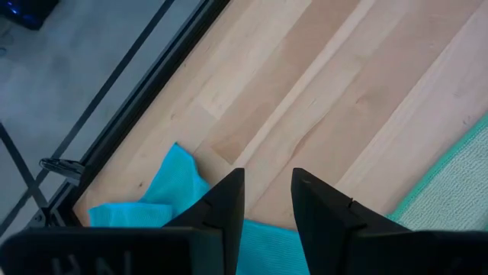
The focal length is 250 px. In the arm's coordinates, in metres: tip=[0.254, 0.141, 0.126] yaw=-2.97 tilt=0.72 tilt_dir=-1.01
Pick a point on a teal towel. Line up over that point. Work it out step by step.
Teal towel: at (165, 194)
Spot straight below the gripper: (303, 202)
Error right in the image ≈ -0.152 m
Error up in the image ≈ 0.011 m
Image right, in the arm's axes = (cos(yaw), sin(yaw)) = (cos(-2.97), sin(-2.97)) = (-0.985, -0.171)
Image up, in the arm's axes = (-sin(yaw), cos(yaw)) = (0.171, -0.985)
Move = error right × image right + error up × image up = -0.152 × (-0.985, -0.171) + 0.011 × (0.171, -0.985) = (0.152, 0.015) m
Target = tip + move = (0.254, 0.141) + (0.152, 0.015) = (0.406, 0.156) m
Distance to move = √(0.152² + 0.015²) = 0.153 m
Already lined up (within 0.02 m)? 0.153 ≥ 0.02, so no
